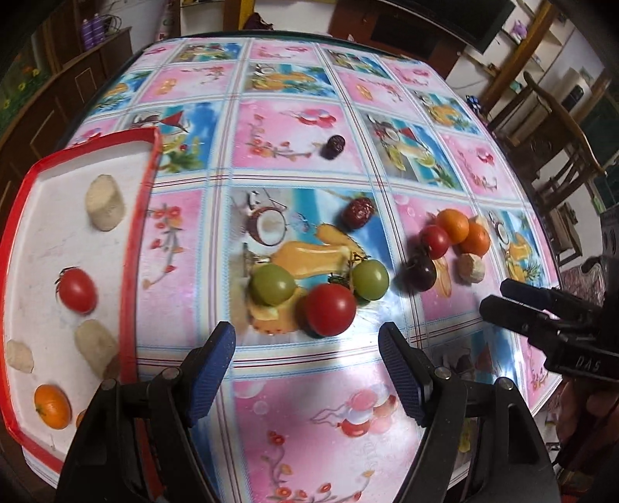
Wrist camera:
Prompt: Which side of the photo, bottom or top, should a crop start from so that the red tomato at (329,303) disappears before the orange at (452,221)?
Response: bottom

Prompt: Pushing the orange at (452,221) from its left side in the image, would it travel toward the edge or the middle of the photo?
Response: the edge

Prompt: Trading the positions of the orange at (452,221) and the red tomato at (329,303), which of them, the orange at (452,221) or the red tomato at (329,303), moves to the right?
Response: the red tomato

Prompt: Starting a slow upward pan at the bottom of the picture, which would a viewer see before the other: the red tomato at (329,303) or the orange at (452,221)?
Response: the red tomato

